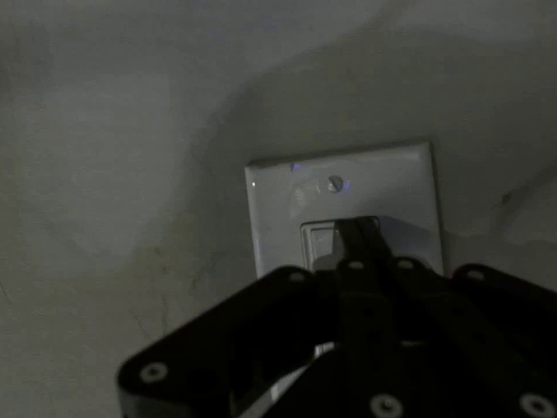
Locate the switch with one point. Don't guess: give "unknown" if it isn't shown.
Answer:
[290, 204]
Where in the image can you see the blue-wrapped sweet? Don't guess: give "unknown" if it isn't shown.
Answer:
unknown
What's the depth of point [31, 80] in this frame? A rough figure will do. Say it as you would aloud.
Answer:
twenty-three centimetres
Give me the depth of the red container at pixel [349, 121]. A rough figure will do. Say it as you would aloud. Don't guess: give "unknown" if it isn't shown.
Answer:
unknown
